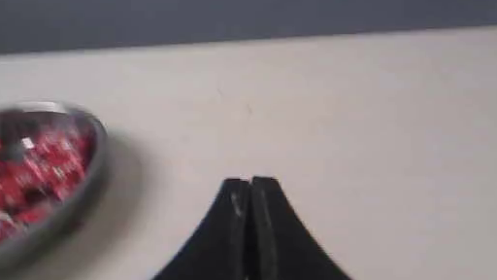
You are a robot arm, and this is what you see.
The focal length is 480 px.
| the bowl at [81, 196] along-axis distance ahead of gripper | 0.230 metres. |
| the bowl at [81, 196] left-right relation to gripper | Left. |
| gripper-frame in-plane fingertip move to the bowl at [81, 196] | 0.135 metres left, 0.148 metres down. |
